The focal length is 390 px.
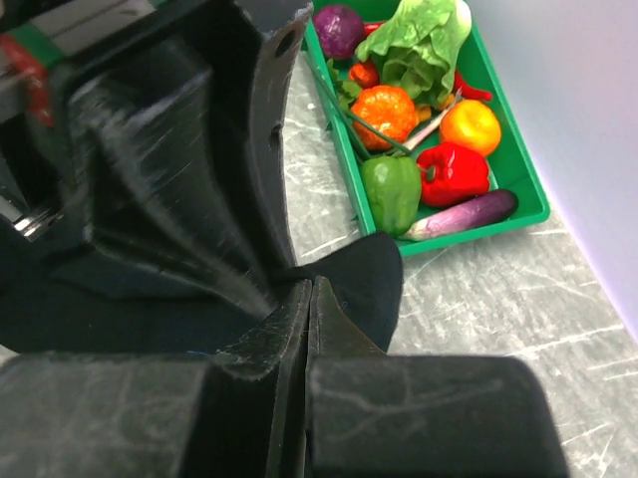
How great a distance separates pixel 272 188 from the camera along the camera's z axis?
13.4 cm

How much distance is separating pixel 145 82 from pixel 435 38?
1.458 ft

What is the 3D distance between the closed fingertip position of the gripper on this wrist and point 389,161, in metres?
0.318

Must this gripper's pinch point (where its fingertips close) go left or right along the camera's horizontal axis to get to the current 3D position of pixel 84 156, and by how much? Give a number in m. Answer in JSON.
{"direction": "left", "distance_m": 0.049}

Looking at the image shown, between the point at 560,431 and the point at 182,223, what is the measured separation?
0.551m

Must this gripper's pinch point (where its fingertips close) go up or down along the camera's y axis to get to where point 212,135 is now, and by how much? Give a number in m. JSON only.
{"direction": "up", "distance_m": 0.045}

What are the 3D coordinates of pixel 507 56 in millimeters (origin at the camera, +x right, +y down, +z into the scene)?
(256, -256, 550)

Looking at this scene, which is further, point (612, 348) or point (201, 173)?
point (612, 348)

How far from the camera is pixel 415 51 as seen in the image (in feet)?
1.467

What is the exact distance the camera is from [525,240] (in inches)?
21.30

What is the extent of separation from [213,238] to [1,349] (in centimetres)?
37.6

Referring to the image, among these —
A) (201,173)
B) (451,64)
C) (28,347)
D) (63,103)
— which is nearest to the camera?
(63,103)

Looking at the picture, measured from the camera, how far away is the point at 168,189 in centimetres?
9.8

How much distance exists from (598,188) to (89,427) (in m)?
0.609

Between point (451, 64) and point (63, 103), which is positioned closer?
point (63, 103)

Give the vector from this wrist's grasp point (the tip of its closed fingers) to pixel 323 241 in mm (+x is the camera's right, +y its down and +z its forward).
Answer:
(1, -13, 327)

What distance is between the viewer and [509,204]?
1.634 ft

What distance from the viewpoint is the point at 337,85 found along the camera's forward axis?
0.499m

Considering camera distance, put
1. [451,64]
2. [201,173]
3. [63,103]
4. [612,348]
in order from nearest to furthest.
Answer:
[63,103] → [201,173] → [451,64] → [612,348]

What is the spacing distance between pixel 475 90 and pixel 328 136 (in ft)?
0.681

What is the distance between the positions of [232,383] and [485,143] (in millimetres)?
519

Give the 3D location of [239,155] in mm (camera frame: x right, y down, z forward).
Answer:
(-25, -23, 112)

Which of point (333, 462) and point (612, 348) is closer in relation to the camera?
point (333, 462)

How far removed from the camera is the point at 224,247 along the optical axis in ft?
0.425

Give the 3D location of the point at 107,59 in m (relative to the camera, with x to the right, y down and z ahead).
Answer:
(-0.038, -0.031, 0.068)

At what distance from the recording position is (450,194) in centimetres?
47.3

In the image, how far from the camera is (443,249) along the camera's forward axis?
510 mm
